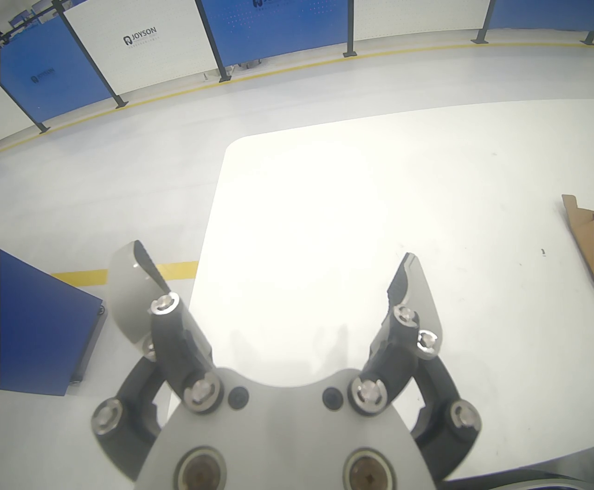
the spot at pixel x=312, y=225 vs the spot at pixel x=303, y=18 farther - The spot at pixel x=303, y=18.
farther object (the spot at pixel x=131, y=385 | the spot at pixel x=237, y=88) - The spot at pixel x=237, y=88.
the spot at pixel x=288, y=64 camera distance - 9ft.
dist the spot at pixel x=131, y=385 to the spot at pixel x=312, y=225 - 1ft.
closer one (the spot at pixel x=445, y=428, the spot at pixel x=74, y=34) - The spot at pixel x=445, y=428.
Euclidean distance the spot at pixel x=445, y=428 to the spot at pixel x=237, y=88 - 10ft.
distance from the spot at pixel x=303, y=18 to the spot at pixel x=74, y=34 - 9ft.
